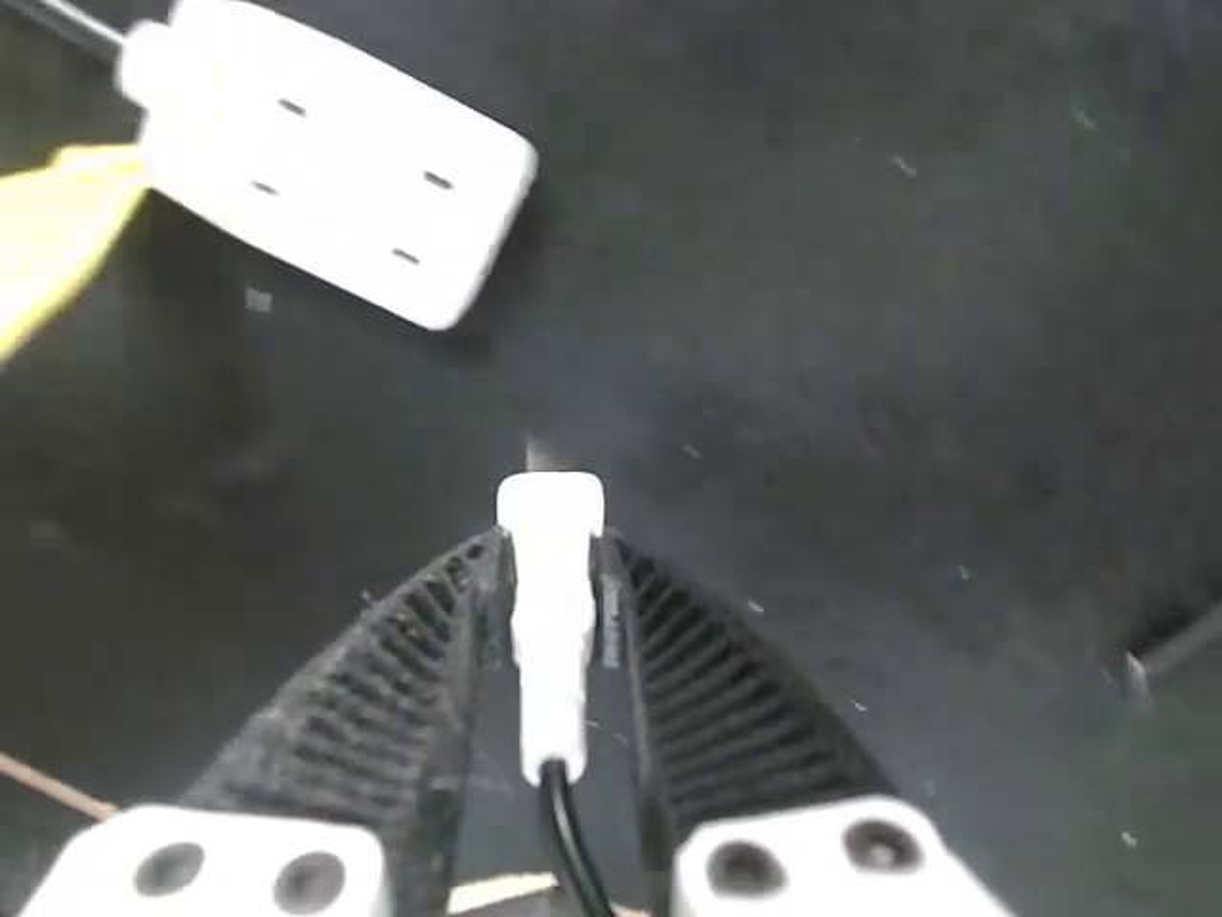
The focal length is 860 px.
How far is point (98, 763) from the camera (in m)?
0.192
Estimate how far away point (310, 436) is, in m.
0.157
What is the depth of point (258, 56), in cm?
12.0
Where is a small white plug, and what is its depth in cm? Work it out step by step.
Position in the image: (548, 511)
Edges: (550, 472), (550, 759)
Apparent size = 759 - 472 = 287 px
Physical size ≈ 4.3 cm
Depth = focal length · physical size / apparent size = 860 · 4.3 / 287 = 12.9 cm
